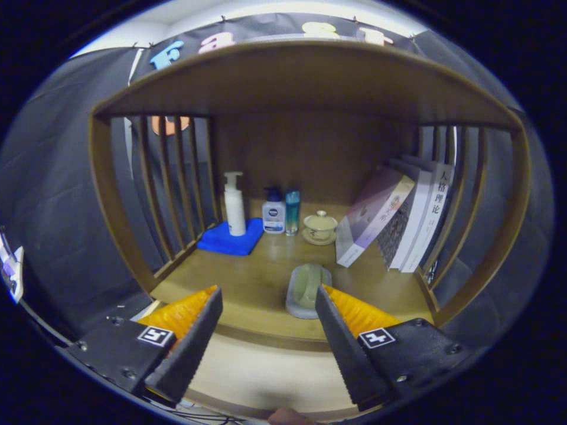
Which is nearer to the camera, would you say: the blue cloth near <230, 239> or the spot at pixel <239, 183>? the blue cloth near <230, 239>
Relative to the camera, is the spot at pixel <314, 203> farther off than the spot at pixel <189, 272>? yes
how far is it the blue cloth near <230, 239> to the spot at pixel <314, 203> 236 millimeters
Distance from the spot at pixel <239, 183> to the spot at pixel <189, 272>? 294 millimeters
